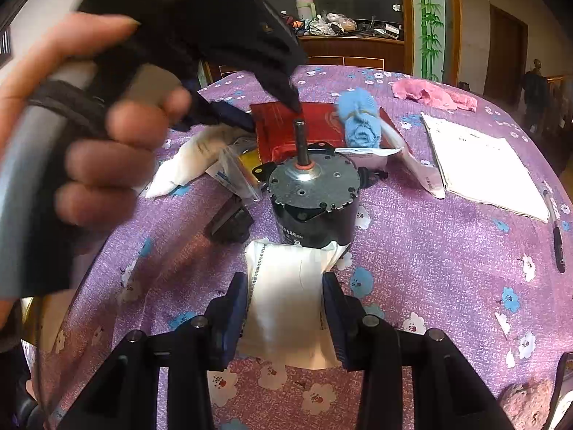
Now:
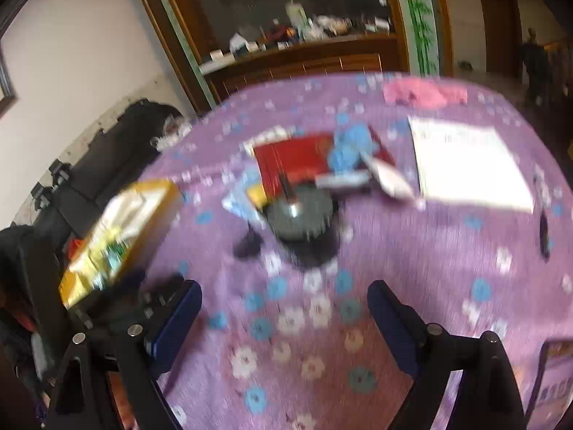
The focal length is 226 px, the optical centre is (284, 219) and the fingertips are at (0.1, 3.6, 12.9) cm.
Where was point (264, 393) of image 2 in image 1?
[248, 429]
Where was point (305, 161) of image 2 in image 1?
[312, 133]
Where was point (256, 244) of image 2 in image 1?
[242, 225]
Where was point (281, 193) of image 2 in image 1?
[288, 158]
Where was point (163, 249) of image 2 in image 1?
[124, 222]
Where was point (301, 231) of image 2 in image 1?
[318, 203]
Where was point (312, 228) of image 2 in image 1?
[333, 202]
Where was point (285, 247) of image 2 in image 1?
[285, 229]
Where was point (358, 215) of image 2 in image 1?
[375, 200]
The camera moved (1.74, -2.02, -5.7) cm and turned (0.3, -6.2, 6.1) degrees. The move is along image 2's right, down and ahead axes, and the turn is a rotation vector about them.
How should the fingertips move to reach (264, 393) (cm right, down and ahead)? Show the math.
Same point in image 1: (248, 429)
Lens distortion: too large to triangulate
Depth by eye ≈ 14.0 cm
Right of the camera ≈ -1.6 cm
Down from the camera ≈ 14.0 cm
From the fingertips = (right, down, depth) - fingertips = (-1.6, 14.0, 14.0) - (0.1, 3.6, 12.9) = (-1.7, 10.4, 1.1) cm
Would the fingertips close on that exact spot? no
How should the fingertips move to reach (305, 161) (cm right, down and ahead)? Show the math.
Same point in image 1: (312, 133)
Lens distortion: too large to triangulate
Depth by eye ≈ 24.7 cm
Right of the camera ≈ 2.3 cm
Down from the camera ≈ -6.5 cm
From the fingertips = (right, down, depth) - fingertips = (2.3, -6.5, 24.7) - (0.1, 3.6, 12.9) = (2.2, -10.1, 11.8) cm
Would the fingertips close on that exact spot? no
